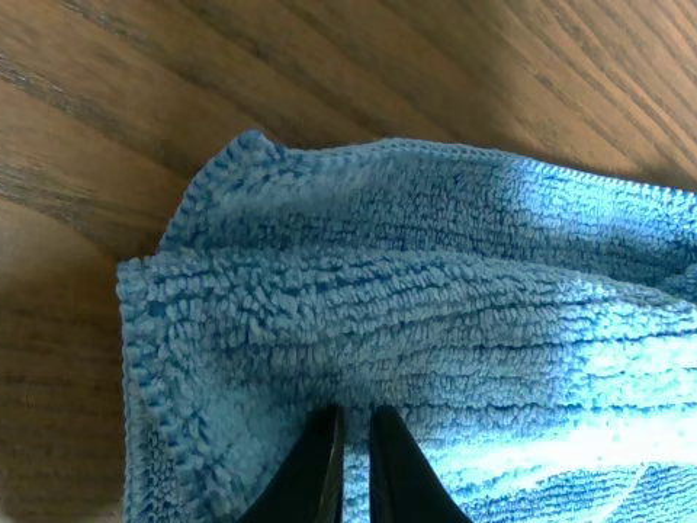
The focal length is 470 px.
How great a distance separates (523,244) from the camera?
4.45 inches

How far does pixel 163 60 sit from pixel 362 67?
3.7cm

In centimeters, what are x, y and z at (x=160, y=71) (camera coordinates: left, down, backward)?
(3.0, -3.0, -7.5)

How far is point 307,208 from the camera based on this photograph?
0.280ft

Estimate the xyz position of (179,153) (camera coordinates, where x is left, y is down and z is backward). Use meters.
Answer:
(0.028, -0.018, -0.079)

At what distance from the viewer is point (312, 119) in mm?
89

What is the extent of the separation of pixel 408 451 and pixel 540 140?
0.09 metres

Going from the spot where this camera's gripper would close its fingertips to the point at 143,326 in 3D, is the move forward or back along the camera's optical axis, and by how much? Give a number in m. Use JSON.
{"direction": "back", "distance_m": 0.022}

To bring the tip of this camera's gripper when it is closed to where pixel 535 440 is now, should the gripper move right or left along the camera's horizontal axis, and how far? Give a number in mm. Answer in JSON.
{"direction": "right", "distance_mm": 41}

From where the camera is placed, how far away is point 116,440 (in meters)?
0.08

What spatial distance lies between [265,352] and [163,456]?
0.02 m

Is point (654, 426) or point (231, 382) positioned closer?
point (231, 382)

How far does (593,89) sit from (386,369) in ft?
0.31

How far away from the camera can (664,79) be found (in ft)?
0.45

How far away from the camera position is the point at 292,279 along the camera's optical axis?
0.08 meters

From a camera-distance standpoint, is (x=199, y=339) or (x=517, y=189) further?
(x=517, y=189)

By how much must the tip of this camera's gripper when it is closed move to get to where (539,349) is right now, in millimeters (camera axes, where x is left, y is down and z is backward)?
(-41, -15, -5)

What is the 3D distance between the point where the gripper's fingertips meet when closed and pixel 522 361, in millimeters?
39

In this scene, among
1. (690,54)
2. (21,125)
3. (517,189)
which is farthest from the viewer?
(690,54)

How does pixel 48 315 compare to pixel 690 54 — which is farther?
pixel 690 54

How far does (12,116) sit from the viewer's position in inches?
2.63

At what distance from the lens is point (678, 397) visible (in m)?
0.12

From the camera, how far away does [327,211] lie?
88 millimetres

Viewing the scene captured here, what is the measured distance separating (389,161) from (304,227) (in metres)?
0.02

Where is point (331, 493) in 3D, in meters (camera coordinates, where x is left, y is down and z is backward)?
(0.002, 0.035, -0.070)

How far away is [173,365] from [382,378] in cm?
3.7

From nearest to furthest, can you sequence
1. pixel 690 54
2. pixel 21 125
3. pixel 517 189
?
pixel 21 125 → pixel 517 189 → pixel 690 54
